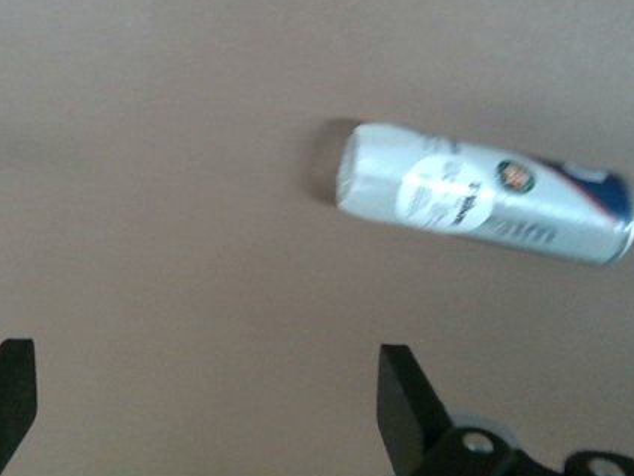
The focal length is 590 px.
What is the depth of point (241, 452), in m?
0.563
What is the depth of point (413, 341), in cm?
53.2
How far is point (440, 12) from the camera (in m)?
0.468
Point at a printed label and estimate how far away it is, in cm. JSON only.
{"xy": [445, 195], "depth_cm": 42.6}
